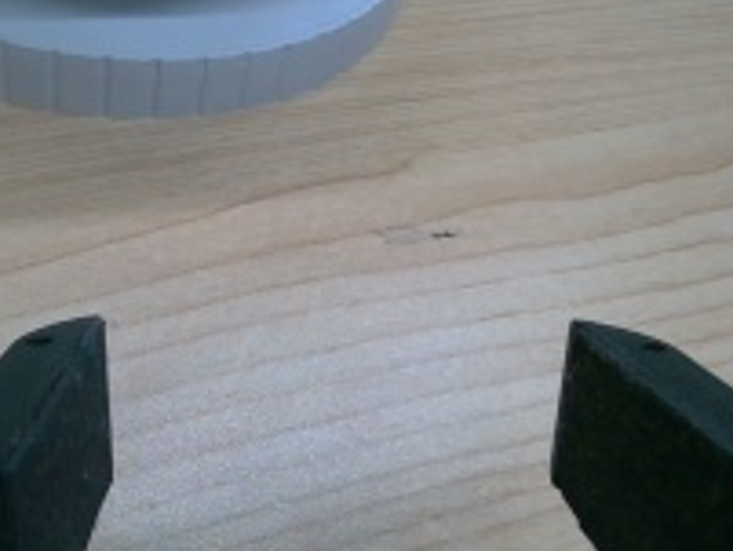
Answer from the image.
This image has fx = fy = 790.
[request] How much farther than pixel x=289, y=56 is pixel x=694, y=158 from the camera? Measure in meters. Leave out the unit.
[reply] 0.039
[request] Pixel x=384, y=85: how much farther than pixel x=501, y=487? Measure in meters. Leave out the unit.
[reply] 0.061
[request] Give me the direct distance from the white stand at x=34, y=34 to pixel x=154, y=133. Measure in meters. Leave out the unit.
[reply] 0.030
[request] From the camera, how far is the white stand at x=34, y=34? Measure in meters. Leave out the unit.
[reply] 0.152
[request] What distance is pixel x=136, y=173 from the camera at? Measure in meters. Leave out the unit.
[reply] 0.156
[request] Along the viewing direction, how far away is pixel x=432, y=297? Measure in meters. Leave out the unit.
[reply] 0.159
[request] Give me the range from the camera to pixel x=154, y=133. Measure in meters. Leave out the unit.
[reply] 0.165
